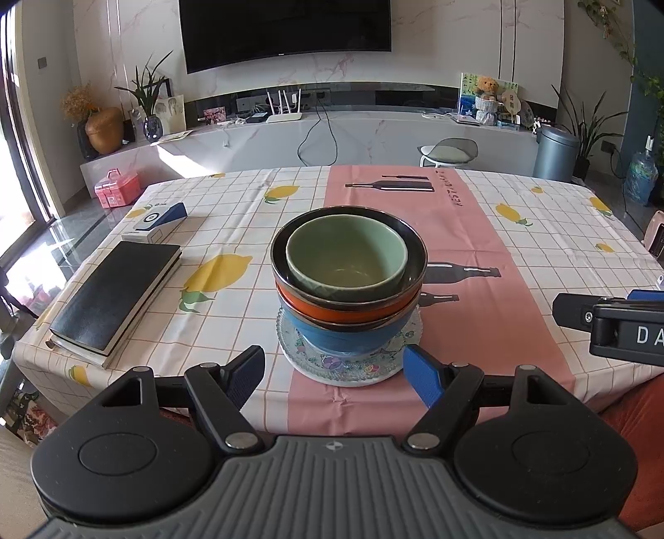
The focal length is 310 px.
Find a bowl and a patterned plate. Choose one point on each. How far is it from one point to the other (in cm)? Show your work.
Bowl: pixel (416, 264), depth ≈ 23.8 cm
Patterned plate: pixel (374, 367), depth ≈ 27.6 cm
Offset in the image plane ≈ 9.7 cm
Depth offset = 27.6 − 23.8 = 3.8 cm
Distance = √(offset in the image plane² + depth offset²) = √(9.7² + 3.8²) = 10.4 cm
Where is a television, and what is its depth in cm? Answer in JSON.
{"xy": [222, 32], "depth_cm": 128.1}
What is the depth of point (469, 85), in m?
1.47
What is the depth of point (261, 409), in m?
0.26
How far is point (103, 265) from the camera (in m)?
0.40
